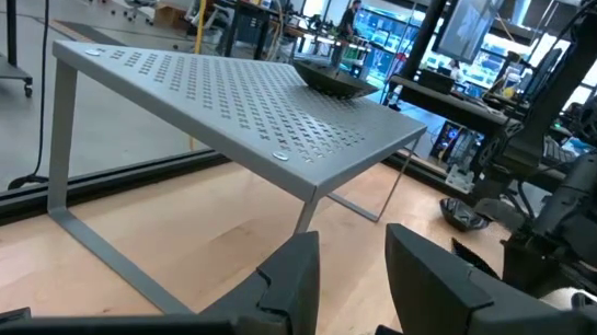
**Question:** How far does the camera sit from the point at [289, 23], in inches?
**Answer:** Looks like 160.6 inches.

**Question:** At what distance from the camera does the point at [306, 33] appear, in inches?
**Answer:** Somewhere near 157.9 inches.

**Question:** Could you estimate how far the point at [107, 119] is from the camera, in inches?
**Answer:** Around 94.7 inches.

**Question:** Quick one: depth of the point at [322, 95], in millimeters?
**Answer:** Estimated at 382 millimeters.

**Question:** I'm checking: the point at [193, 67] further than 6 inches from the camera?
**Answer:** Yes.

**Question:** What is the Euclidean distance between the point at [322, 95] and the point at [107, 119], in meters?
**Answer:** 2.409 meters

